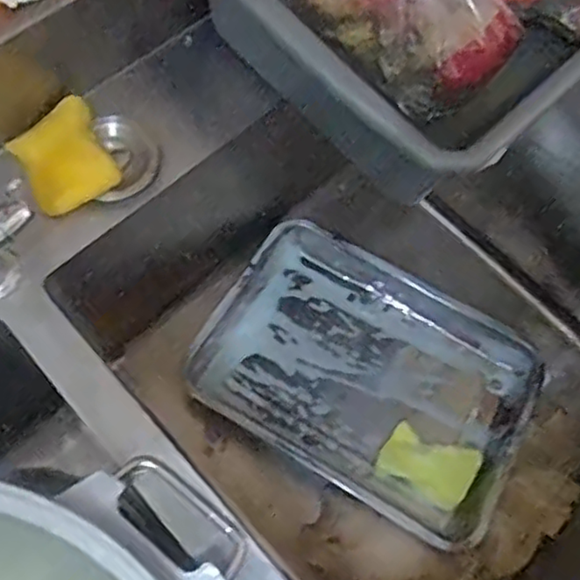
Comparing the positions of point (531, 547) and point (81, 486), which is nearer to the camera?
point (81, 486)

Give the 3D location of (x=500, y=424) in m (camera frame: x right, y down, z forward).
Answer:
(0.254, 0.162, 0.809)

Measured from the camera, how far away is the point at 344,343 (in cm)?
85.6

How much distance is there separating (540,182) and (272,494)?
48.3 cm

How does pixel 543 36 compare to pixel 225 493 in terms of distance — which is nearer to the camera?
pixel 543 36

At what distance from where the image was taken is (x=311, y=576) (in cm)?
74.1

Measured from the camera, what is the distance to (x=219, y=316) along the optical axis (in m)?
0.822

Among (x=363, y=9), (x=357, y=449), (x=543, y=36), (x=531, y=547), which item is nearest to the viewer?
(x=363, y=9)

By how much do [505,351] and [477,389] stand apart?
0.059 m

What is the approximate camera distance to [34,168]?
561 millimetres

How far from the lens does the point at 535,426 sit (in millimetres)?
813

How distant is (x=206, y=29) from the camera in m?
0.700

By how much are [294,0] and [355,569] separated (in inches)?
23.01

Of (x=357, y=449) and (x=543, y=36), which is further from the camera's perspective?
(x=357, y=449)

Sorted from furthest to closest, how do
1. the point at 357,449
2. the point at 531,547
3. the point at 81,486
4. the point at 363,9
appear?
the point at 357,449 > the point at 531,547 > the point at 363,9 > the point at 81,486

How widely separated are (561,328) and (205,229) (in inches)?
19.04

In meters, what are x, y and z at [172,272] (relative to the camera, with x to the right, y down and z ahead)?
(-0.153, -0.024, 0.838)

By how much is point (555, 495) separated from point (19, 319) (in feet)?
1.993

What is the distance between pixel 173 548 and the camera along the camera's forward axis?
48.6 centimetres

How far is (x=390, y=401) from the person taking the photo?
2.696ft

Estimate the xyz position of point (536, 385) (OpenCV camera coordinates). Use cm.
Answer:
(30.2, 11.6, 82.0)

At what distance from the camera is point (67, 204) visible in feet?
1.851

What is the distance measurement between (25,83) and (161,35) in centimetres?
17.1
